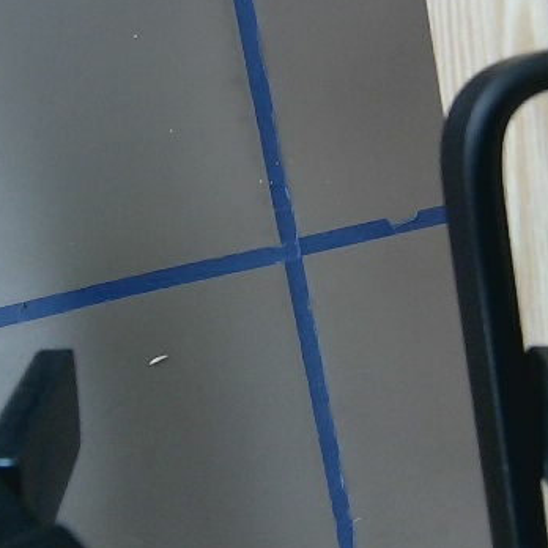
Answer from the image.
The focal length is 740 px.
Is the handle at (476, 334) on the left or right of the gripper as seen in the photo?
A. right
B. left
A
